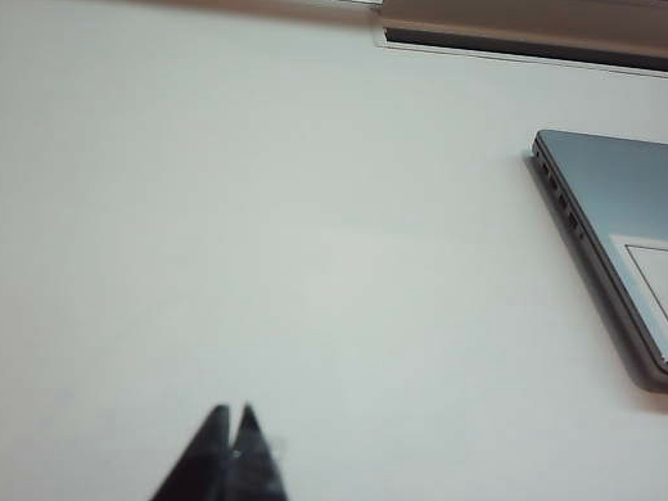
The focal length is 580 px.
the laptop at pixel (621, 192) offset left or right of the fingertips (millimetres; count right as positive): 223
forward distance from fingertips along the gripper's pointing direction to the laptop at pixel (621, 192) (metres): 0.27
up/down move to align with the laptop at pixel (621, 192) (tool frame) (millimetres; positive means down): 106
